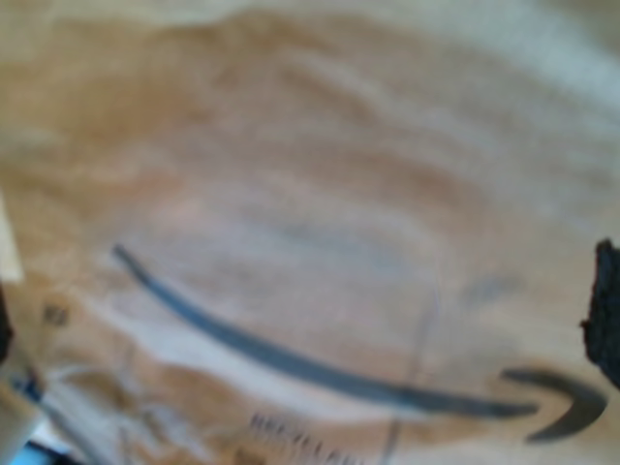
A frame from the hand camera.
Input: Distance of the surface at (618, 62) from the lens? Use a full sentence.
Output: The distance from the camera to the surface at (618, 62) comes out to 210 mm.
